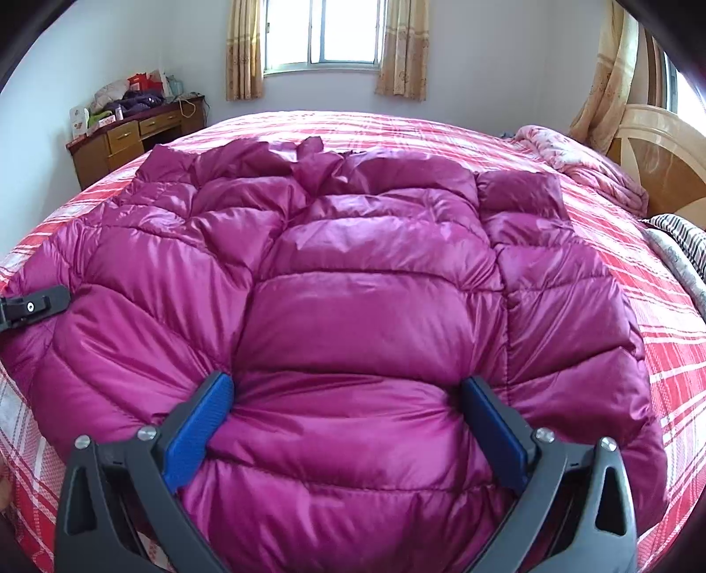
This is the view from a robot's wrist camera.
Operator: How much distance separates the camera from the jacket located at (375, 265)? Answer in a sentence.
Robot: It's about 11.0 cm away.
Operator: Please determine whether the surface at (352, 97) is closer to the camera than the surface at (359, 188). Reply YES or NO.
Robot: NO
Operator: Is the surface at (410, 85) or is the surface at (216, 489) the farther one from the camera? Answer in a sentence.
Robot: The surface at (410, 85) is the farther one.
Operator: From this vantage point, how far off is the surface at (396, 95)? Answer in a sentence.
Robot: It's 156.6 cm away.
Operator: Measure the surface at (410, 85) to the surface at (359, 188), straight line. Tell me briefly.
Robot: Roughly 204.1 cm in a straight line.
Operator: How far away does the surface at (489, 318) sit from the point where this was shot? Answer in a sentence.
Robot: I'd say 10.9 cm.
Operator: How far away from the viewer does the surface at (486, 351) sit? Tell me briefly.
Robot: Maybe 10.6 cm.
